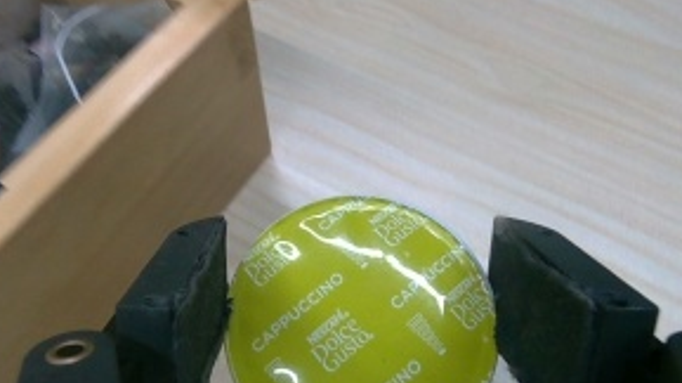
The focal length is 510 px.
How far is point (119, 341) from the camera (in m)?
0.066
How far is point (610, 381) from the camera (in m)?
0.067
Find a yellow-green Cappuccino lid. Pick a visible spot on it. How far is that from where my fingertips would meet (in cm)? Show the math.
Where the fingertips would meet: pixel (353, 249), depth ≈ 11.2 cm
Yellow-green Cappuccino lid: pixel (364, 355), depth ≈ 8.2 cm
Ahead = object depth - fingertip depth = 8.2 - 11.2 = -3.0 cm
Right of the fingertips ≈ -0.1 cm
Down from the fingertips ≈ 1.5 cm
Total distance = √(ahead² + right² + down²) = √((-3.0)² + (-0.1)² + 1.5²) = 3.4 cm
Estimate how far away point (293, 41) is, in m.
0.236
